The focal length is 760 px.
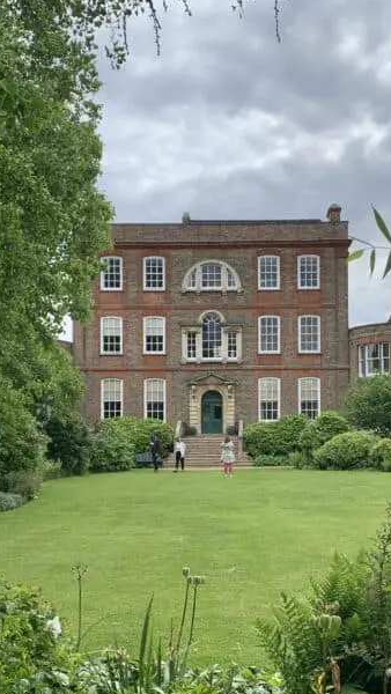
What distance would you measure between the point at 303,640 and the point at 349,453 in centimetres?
2669

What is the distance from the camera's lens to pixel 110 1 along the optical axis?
8014 millimetres

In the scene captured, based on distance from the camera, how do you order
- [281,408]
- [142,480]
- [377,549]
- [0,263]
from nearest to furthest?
[377,549] < [0,263] < [142,480] < [281,408]

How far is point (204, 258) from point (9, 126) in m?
36.4

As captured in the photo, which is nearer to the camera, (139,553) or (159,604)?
(159,604)

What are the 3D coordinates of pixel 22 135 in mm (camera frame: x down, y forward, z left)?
(-3696, 13890, 3038)

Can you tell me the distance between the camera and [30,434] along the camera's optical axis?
848 inches

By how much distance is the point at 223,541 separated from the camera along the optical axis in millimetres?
11628

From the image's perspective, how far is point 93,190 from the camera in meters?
19.9

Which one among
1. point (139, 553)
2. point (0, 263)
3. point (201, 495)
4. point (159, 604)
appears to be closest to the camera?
point (159, 604)

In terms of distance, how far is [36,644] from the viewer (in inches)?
160

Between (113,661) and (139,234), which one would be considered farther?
(139,234)

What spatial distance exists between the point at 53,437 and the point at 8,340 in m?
15.3

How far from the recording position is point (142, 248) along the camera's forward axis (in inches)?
1629

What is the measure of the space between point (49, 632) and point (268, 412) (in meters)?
35.8

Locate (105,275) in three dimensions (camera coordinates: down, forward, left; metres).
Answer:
(-3.74, 41.37, 4.77)

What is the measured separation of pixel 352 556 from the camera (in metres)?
10.4

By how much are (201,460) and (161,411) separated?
226 inches

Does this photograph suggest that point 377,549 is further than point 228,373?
No

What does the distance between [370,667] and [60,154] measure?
47.0ft

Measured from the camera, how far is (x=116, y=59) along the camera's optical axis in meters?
8.98

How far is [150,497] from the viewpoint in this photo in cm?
1931

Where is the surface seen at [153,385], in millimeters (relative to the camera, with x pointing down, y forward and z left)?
(2098, 40403, 2223)
